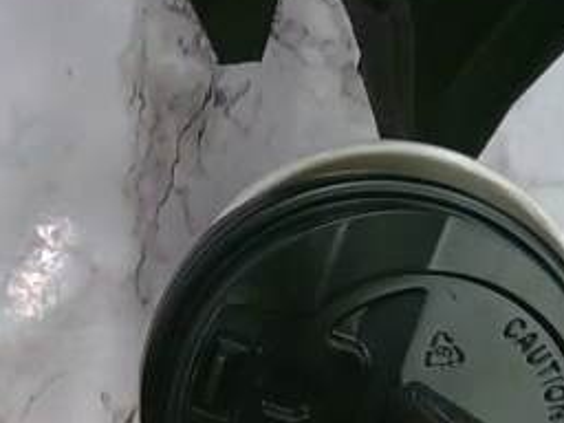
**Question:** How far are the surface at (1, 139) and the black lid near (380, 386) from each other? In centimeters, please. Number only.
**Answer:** 16.9

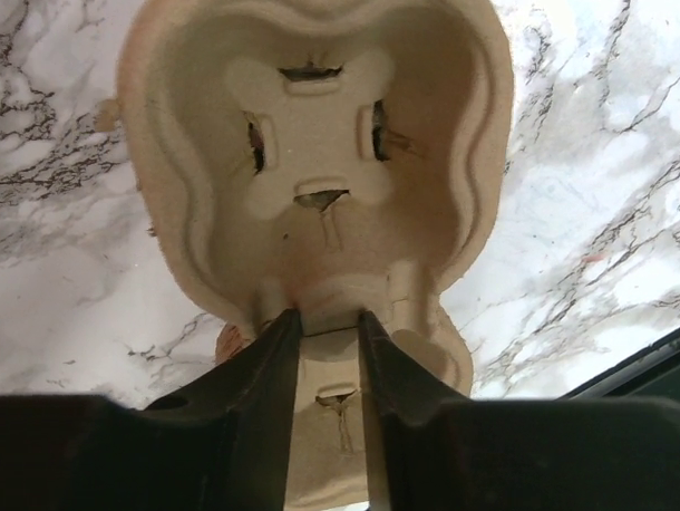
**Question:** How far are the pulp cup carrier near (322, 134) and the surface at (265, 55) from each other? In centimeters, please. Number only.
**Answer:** 3.3

